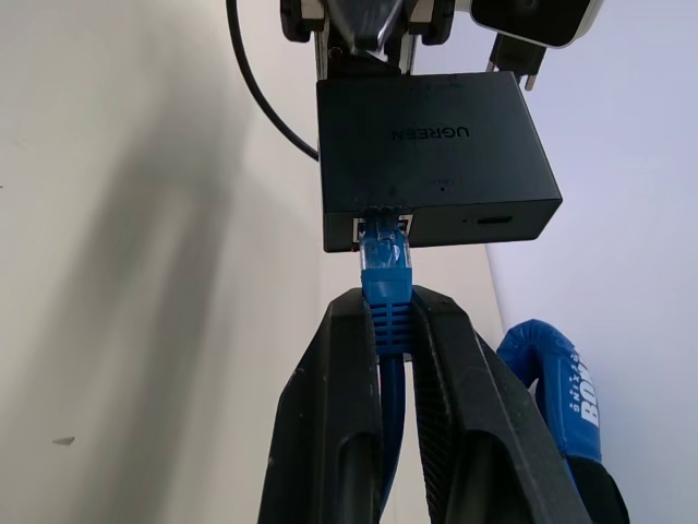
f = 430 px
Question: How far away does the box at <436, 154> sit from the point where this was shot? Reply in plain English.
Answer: The camera is separated from the box at <436, 154> by 10.8 centimeters.

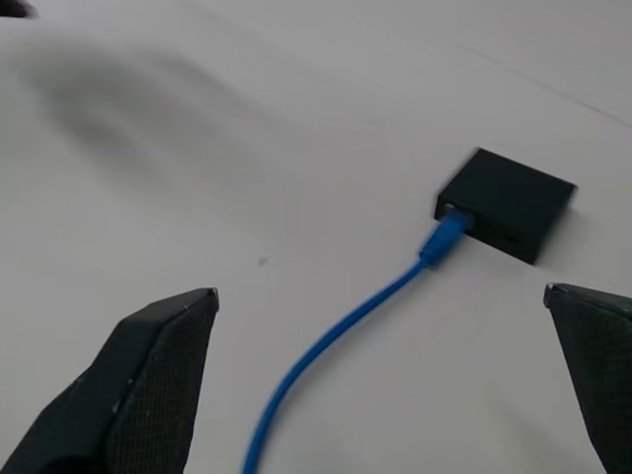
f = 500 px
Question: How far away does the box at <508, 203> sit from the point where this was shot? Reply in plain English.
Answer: The camera is separated from the box at <508, 203> by 21.4 centimeters.

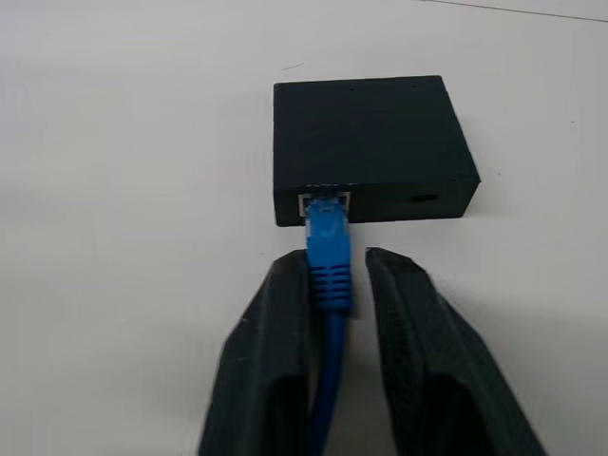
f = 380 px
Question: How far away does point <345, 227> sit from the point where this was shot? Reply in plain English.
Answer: The camera is separated from point <345, 227> by 9.2 centimeters.

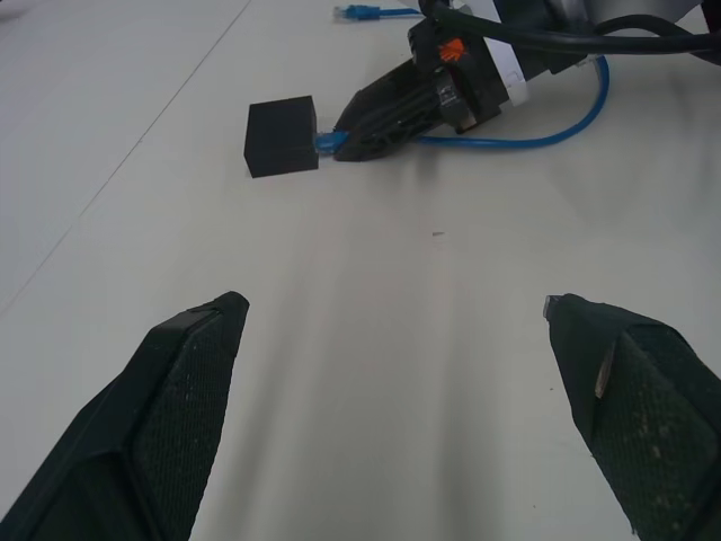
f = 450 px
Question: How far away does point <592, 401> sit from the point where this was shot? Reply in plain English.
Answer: The camera is separated from point <592, 401> by 8.1 centimeters.

